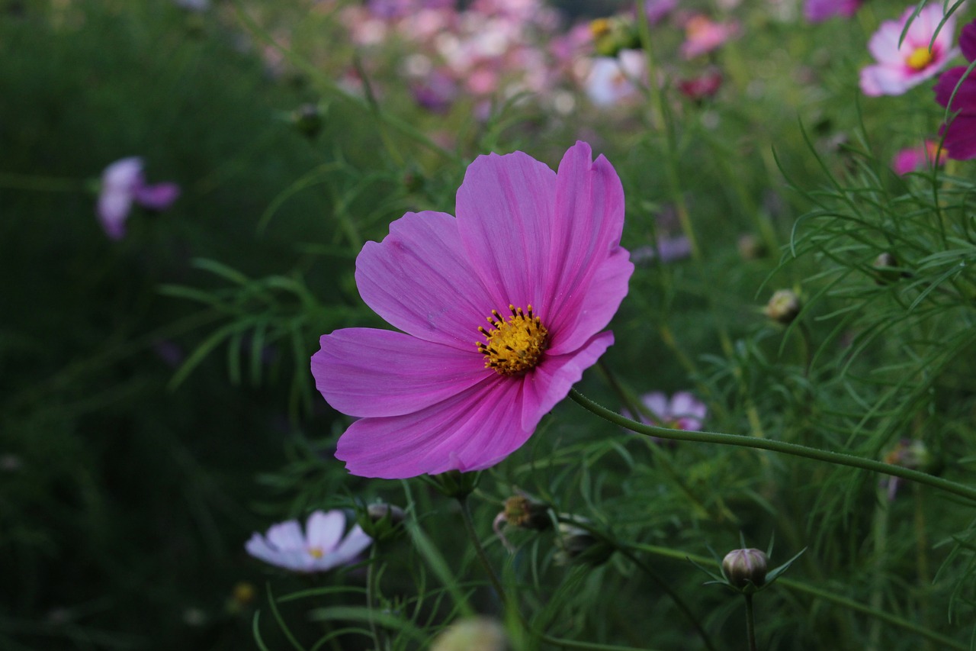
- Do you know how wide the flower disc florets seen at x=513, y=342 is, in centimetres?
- 1.3 cm or so.
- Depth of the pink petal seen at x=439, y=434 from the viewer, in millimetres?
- 237 mm.
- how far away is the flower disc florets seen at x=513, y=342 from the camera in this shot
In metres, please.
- 0.243 m from the camera.
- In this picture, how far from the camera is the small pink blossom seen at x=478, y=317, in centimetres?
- It's 25.3 cm away.
